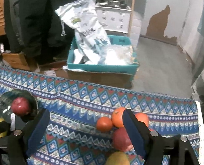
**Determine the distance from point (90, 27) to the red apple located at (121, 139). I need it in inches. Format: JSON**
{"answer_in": 21.7}

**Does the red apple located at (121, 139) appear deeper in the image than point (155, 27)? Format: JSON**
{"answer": false}

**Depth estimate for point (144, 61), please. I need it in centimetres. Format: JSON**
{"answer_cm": 114.4}

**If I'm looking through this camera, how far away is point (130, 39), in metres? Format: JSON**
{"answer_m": 1.103}

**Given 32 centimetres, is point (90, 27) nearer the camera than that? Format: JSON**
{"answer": false}

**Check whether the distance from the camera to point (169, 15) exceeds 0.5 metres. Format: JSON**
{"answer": true}

